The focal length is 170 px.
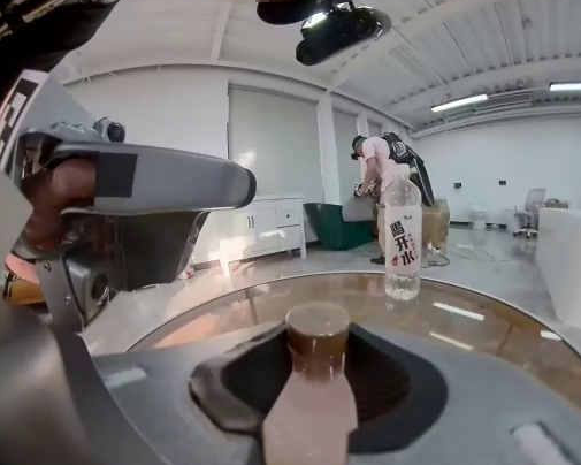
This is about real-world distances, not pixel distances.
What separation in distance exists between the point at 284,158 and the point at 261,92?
1.235 meters

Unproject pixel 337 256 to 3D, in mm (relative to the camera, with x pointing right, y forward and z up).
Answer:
(635, 2270, -320)

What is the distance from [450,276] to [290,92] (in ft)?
11.732

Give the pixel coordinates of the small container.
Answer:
[316,340]

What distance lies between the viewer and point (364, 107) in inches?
131.54

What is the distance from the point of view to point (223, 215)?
1.868 m

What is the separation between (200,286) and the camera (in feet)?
5.582

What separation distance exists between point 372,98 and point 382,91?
11.50 inches

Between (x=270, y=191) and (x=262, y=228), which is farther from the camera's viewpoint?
(x=270, y=191)

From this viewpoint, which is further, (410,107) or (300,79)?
(410,107)

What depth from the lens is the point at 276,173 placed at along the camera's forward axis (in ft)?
9.205

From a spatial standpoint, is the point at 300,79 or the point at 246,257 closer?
the point at 246,257

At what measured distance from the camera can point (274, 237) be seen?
83.55 inches

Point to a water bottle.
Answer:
(403,234)

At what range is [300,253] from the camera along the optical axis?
2356 mm

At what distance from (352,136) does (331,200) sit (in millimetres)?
1674

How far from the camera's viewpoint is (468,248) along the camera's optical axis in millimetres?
1733

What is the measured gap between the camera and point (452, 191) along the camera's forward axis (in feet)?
11.655

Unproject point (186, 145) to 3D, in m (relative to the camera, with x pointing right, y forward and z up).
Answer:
(-1.410, 2.081, 1.158)
